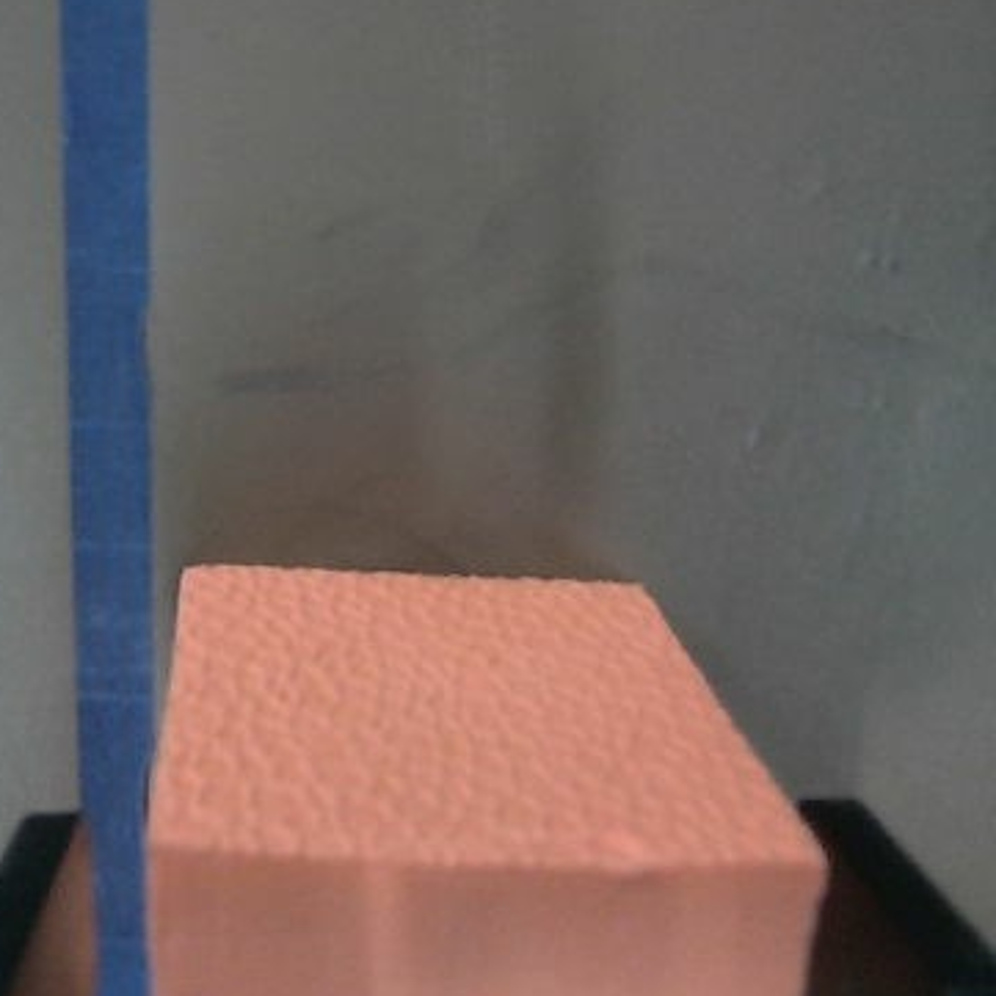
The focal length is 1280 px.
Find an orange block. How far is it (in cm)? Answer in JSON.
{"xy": [459, 809], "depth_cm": 11.3}
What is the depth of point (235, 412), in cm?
15.8
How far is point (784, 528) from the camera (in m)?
0.165
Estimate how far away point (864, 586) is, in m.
0.168
